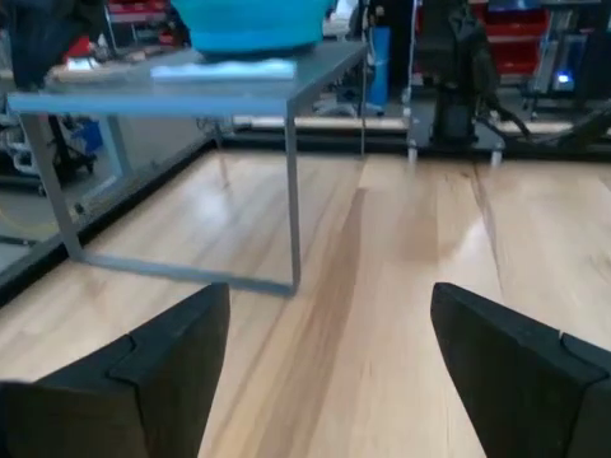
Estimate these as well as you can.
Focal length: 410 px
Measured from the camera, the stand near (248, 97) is 26 centimeters away.
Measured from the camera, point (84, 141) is 302 centimeters away.
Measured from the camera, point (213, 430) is 23 centimeters away.
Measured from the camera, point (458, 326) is 9 centimeters away.
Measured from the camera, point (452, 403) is 24 centimeters away.
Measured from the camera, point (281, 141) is 62 centimeters away.
